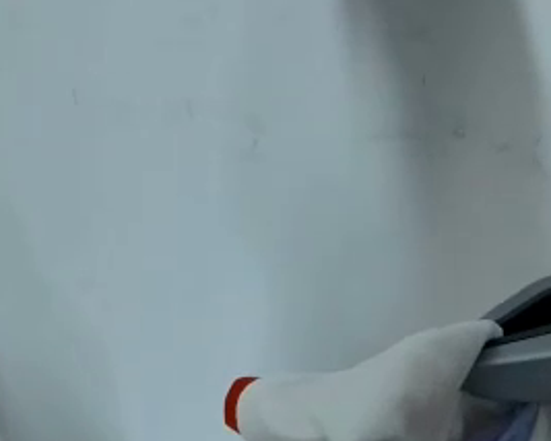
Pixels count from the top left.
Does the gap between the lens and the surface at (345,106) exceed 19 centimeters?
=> yes
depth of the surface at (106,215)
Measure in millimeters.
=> I'd estimate 307 millimeters.
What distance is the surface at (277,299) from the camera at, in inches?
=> About 13.0 inches.
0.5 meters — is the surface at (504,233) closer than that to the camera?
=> yes
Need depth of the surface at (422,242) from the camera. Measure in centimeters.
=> Looks like 32.0 centimeters.
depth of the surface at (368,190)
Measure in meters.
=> Roughly 0.308 meters from the viewpoint.
